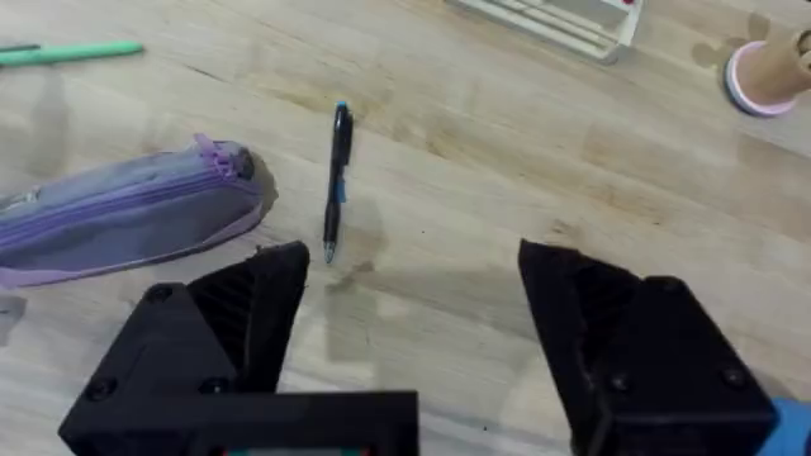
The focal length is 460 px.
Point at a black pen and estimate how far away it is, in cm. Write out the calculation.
Location: (336, 179)
Opposite edges: (330, 263), (345, 102)
Size in the image = √((345 - 330)² + (263 - 102)²) = 162 px
True size ≈ 14.7 cm
Distance from the camera = focal length · true size / size in the image = 460 · 14.7 / 162 = 41.7 cm
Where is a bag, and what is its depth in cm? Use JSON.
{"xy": [128, 215], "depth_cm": 31.3}
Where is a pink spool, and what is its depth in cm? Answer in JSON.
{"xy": [760, 74], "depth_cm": 45.7}
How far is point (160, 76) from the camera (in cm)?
41.6
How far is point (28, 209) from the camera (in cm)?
30.6
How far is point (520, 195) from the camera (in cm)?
44.5
